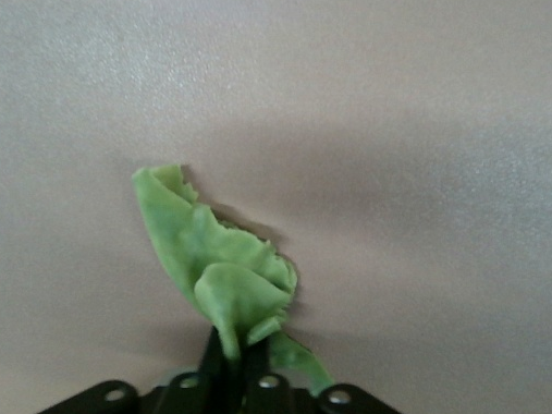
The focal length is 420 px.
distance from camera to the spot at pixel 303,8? Roughly 13.7cm.
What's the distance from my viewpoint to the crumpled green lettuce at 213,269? It's roughly 14.0cm from the lens.
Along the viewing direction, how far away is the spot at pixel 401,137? Depth: 14.4cm.
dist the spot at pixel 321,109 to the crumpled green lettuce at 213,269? 6.5cm or so.
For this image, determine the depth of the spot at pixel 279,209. Roughly 15.1cm.
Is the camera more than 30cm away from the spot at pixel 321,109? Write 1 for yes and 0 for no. 0
